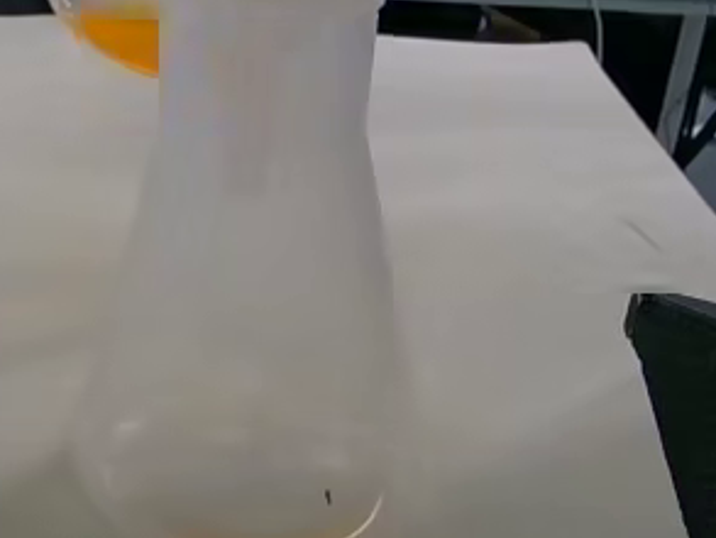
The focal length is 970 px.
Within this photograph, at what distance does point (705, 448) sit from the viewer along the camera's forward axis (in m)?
0.09

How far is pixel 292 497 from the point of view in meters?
0.23

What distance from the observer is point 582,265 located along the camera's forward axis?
378 millimetres

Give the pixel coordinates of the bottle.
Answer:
(243,304)

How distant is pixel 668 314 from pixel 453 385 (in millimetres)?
183

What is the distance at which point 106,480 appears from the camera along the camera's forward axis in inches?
8.90

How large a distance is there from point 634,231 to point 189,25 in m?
0.28

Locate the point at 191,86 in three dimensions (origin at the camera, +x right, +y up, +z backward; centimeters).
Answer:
(-3.2, 3.5, -18.1)

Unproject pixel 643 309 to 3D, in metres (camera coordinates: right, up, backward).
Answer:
(0.030, -0.004, -0.106)

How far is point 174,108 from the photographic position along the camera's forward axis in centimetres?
18.5

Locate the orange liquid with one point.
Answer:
(118, 35)

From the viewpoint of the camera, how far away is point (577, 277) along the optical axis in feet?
1.20

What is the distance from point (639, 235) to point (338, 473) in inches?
8.57

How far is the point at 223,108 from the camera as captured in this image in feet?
0.59

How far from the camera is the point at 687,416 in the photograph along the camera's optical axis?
96 mm
